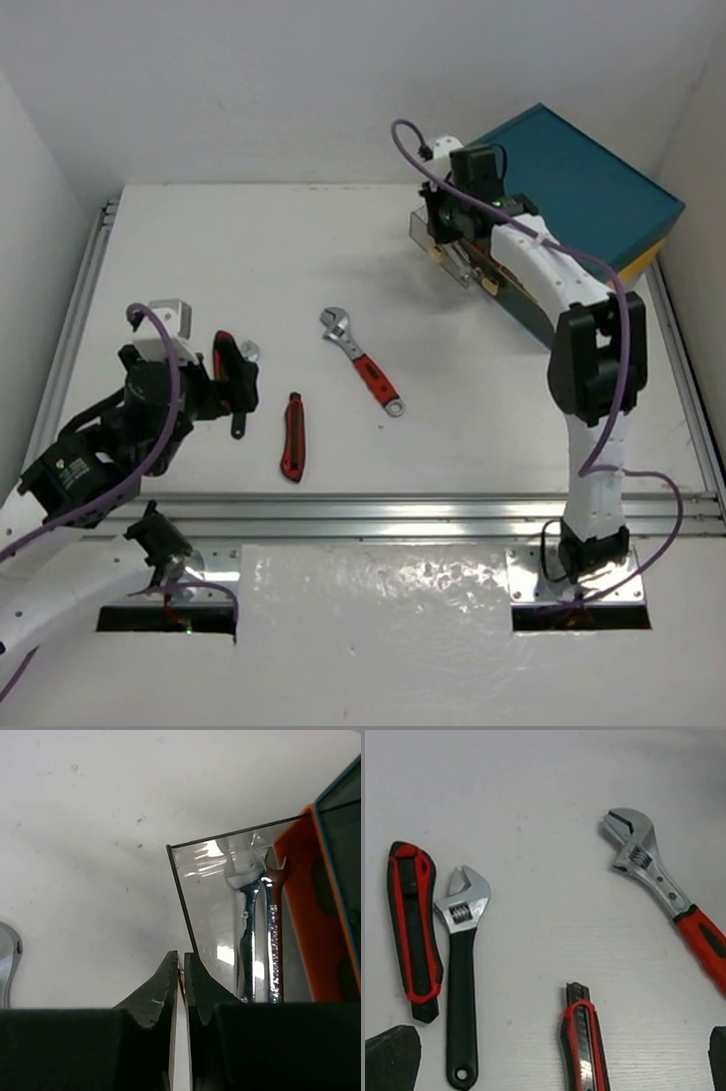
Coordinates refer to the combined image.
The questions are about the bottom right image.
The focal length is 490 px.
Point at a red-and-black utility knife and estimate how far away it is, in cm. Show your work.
Position in the image: (589, 1082)
Endpoints: (567, 1084), (608, 1082)
Span in the image = √((608 - 567)² + (1084 - 1082)²) = 41 px
Real span ≈ 3.3 cm
Depth = focal length · real span / span in the image = 490 · 3.3 / 41 = 39.4 cm
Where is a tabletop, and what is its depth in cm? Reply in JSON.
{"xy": [555, 777], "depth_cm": 48.1}
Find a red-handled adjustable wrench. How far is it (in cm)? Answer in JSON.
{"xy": [686, 914], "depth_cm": 45.3}
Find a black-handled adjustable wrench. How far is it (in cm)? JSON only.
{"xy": [461, 970], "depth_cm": 39.7}
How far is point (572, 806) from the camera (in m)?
0.476
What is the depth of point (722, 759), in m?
0.539
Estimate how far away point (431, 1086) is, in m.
0.375
